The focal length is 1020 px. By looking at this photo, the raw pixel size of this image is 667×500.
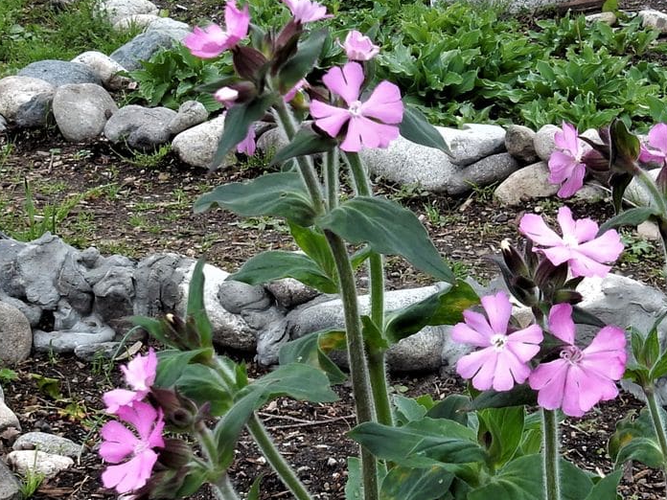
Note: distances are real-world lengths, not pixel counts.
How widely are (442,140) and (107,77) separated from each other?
4.04 meters

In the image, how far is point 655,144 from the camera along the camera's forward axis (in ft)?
4.22

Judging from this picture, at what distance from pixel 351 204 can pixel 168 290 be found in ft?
6.91

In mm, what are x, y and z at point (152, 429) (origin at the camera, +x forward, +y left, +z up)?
(1121, 195, -194)

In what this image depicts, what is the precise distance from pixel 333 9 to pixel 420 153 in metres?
1.62

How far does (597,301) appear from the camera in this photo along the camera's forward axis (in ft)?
9.78

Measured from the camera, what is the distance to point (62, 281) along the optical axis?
3275 millimetres

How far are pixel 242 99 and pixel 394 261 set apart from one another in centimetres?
233

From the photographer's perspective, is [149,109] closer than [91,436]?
No

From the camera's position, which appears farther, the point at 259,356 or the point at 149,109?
the point at 149,109

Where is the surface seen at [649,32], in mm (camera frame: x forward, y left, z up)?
(4686, -1485, 1024)

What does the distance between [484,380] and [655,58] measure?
4037mm

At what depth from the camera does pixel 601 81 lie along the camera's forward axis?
165 inches

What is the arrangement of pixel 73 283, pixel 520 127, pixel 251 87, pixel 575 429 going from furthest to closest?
pixel 520 127
pixel 73 283
pixel 575 429
pixel 251 87

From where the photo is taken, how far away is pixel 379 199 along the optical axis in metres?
1.19

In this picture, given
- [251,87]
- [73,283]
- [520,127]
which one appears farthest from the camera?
[520,127]

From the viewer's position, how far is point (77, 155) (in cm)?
440

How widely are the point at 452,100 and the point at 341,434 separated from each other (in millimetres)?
2061

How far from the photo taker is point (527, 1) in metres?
5.48

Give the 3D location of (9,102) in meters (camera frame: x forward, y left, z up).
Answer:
(4.59, 1.46, 0.66)

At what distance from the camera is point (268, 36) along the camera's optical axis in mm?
1169

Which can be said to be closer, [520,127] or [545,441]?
[545,441]

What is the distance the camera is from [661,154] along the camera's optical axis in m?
1.29
